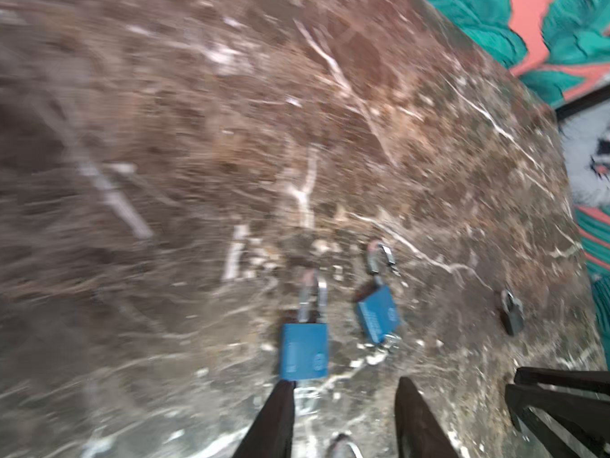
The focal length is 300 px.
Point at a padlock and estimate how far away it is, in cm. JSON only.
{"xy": [305, 336], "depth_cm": 21.5}
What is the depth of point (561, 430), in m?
0.229
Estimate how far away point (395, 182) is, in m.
0.326
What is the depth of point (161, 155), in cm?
19.9
